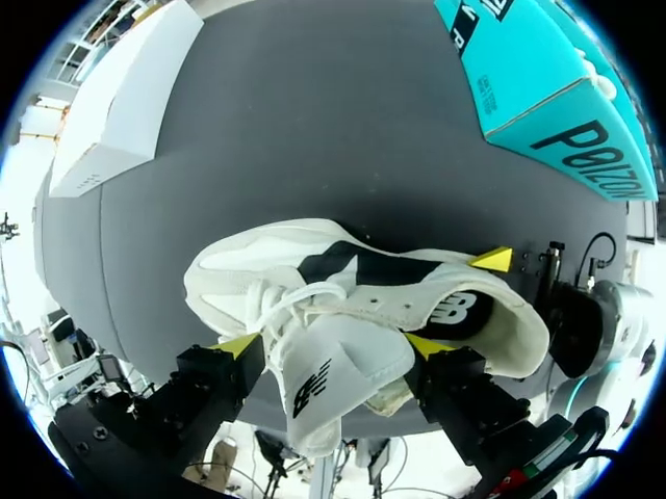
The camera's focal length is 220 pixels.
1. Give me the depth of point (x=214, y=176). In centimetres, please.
20cm
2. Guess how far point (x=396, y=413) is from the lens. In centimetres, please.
22cm
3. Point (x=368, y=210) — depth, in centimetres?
19cm
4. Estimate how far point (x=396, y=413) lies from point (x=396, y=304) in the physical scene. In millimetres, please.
222mm
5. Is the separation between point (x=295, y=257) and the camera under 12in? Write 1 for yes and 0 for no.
1
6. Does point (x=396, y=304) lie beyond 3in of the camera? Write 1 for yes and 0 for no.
1
